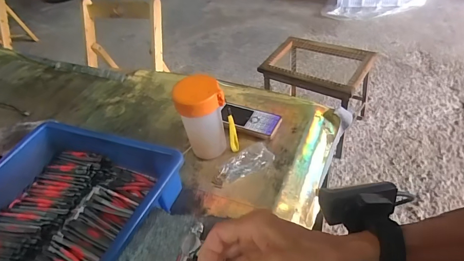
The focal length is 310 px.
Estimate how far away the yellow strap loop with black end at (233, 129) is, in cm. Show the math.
Edge pixels: (227, 108), (236, 152)
Physical size parallel to the image plane ≈ 7.1 cm
Size in pixels = √((236 - 227)² + (152 - 108)²) = 45 px
Depth = focal length × physical size / size in pixels = 310 × 7.1 / 45 = 48.9 cm
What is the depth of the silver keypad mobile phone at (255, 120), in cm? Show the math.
Edge pixels: (221, 112), (279, 126)
Physical size parallel to the image plane ≈ 10.8 cm
Size in pixels = √((279 - 221)² + (126 - 112)²) = 60 px
Depth = focal length × physical size / size in pixels = 310 × 10.8 / 60 = 55.8 cm
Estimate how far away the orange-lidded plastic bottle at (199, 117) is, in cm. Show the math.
Edge pixels: (188, 75), (220, 155)
Physical size parallel to the image plane ≈ 13.5 cm
Size in pixels = √((220 - 188)² + (155 - 75)²) = 86 px
Depth = focal length × physical size / size in pixels = 310 × 13.5 / 86 = 48.7 cm
